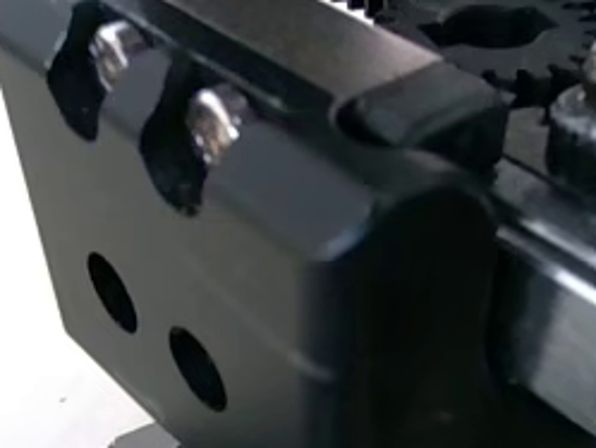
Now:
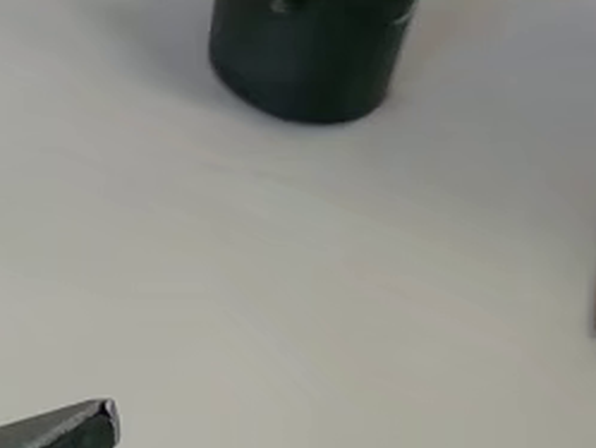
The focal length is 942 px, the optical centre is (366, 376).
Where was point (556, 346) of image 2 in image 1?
out of view
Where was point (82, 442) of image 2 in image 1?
on the gripper
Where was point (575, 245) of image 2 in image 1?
out of view
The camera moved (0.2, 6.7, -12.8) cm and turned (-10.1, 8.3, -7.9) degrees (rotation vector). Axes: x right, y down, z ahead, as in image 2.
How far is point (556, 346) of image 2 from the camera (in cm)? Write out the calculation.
In image 1: out of view, so can't triangulate
Depth by eye: about 20.3 cm
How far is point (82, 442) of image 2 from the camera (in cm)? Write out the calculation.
In image 1: it moves with the camera, so can't triangulate
Depth by eye: about 9.2 cm
